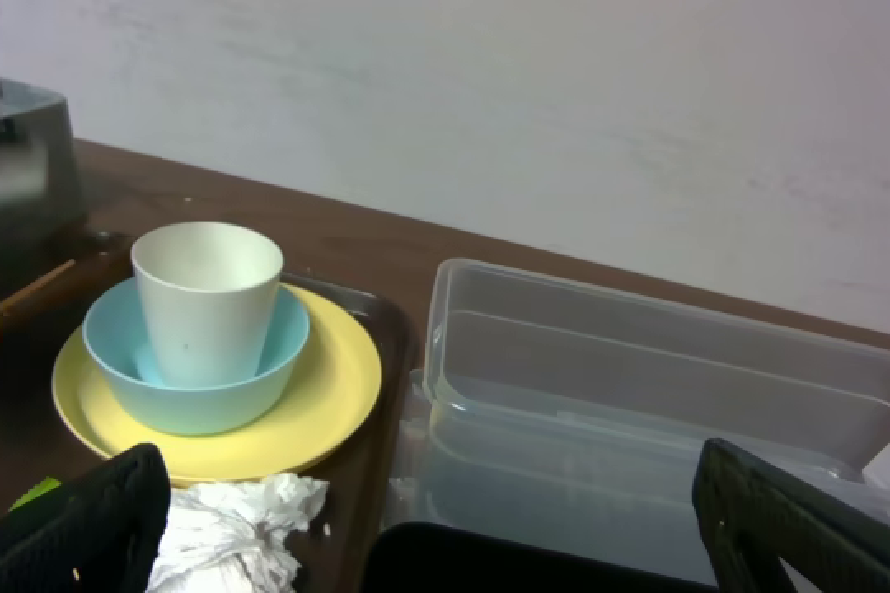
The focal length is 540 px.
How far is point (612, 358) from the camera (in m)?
0.347
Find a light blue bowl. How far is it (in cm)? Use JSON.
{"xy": [203, 410], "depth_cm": 27.5}
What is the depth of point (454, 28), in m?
0.513
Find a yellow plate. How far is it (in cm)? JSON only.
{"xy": [281, 443], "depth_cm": 29.0}
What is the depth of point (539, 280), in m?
0.317
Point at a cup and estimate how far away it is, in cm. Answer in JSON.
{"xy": [206, 264], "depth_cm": 30.5}
